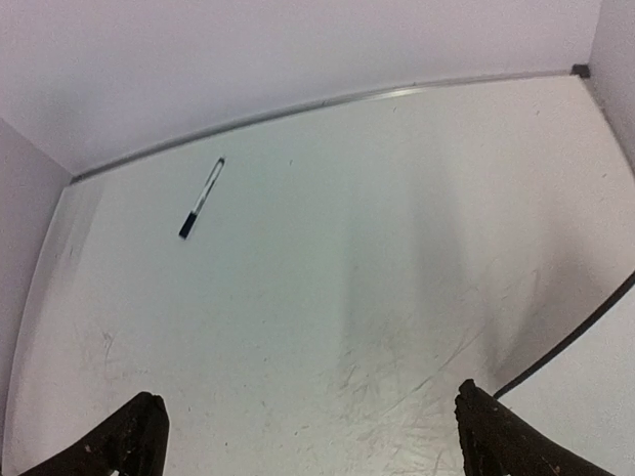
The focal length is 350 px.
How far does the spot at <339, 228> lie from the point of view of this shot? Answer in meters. ~0.424 m.
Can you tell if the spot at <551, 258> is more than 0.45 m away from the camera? No.
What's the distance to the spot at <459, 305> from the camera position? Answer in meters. ~0.338 m.
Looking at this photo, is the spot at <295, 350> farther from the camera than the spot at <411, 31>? No.
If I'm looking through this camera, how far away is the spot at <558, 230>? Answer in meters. ~0.332 m.
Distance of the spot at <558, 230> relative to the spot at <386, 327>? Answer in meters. ~0.222 m.
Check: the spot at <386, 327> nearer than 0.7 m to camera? Yes.
